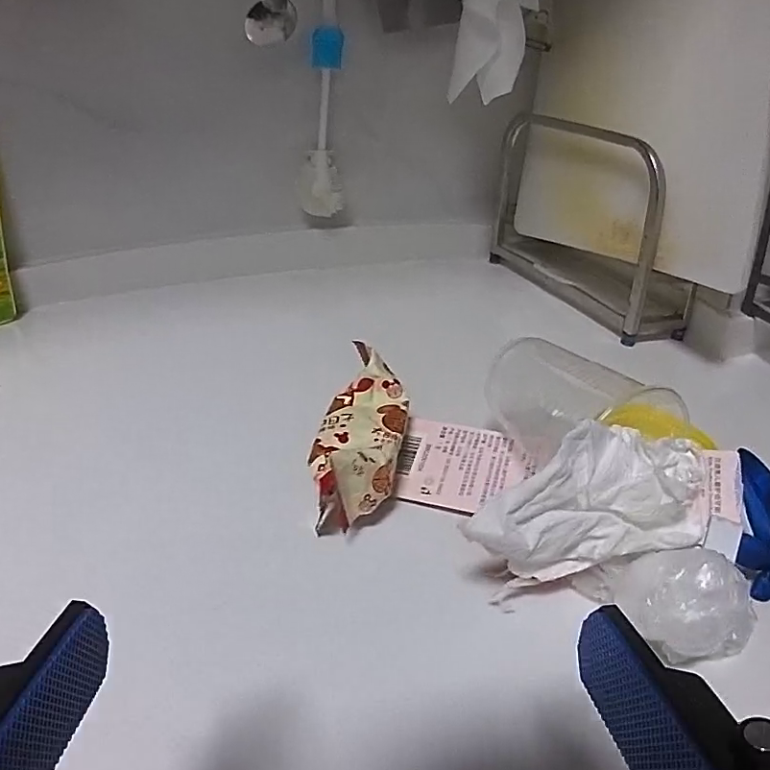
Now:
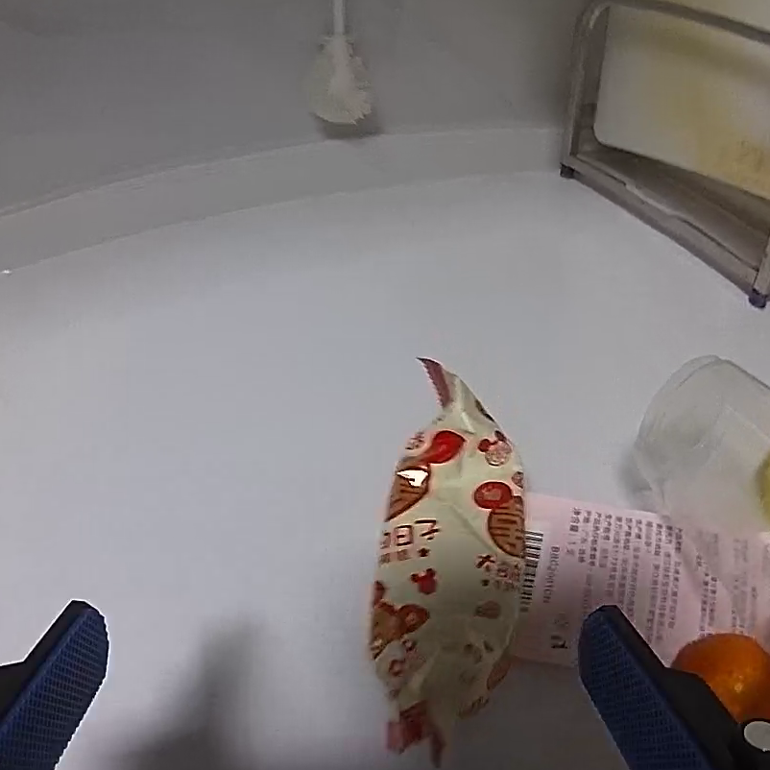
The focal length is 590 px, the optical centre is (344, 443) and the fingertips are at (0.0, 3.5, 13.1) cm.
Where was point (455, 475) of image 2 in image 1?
[368, 400]
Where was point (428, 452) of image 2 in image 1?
[354, 388]
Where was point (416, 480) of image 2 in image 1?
[345, 400]
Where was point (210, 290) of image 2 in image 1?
[220, 324]
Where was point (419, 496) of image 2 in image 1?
[344, 406]
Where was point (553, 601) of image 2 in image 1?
[423, 470]
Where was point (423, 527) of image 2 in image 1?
[345, 418]
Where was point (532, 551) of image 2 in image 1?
[414, 445]
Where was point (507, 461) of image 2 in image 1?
[400, 395]
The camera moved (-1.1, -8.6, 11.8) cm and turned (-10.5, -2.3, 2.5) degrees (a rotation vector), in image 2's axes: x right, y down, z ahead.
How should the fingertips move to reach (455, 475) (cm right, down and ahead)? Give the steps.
Match in image 1: (368, 400)
Lens distortion: small
With the camera's turn undone = (368, 400) rotated by (10.5, 2.3, -2.5) degrees = (389, 287)
Disparity in y = 287 - 475 = -188 px
Pixels from centre = 287 - 443 = -156 px
Depth = (focal length * move down - pixels from centre * move ahead) / disparity = (590 * (-8.6) - (-156) * 11.8) / (-188) = (-5074 - (-1840.8)) / (-188) = -3233.2 / (-188) = 17.2 cm
Right of the camera = (x - centre x) * depth / focal length = (455 - 344) * 17.2 / 590 = 3.2 cm
Down from the camera = (y - centre y) * depth / focal length = (475 - 443) * 17.2 / 590 = 0.9 cm
From the fingertips = (right, down, depth) - fingertips = (3.2, 0.9, 17.2) - (0.0, 3.5, 13.1) = (3.2, -2.6, 4.1) cm
Would closing now pinch that exact spot? no
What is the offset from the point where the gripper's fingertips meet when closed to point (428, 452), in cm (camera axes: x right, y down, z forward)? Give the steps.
Match in image 1: (354, 388)
Lens distortion: small
With the camera's turn undone = (354, 388) rotated by (10.5, 2.3, -2.5) degrees = (374, 275)
Disparity in y = 275 - 452 = -177 px
Pixels from centre = 275 - 443 = -168 px
Depth = (focal length * move down - pixels from centre * move ahead) / disparity = (590 * (-8.6) - (-168) * 11.8) / (-177) = (-5074 - (-1982.4)) / (-177) = -3091.6 / (-177) = 17.5 cm
Right of the camera = (x - centre x) * depth / focal length = (428 - 344) * 17.5 / 590 = 2.5 cm
Down from the camera = (y - centre y) * depth / focal length = (452 - 443) * 17.5 / 590 = 0.3 cm
From the fingertips = (right, down, depth) - fingertips = (2.5, 0.3, 17.5) - (0.0, 3.5, 13.1) = (2.5, -3.2, 4.4) cm
Would closing now pinch that exact spot? no
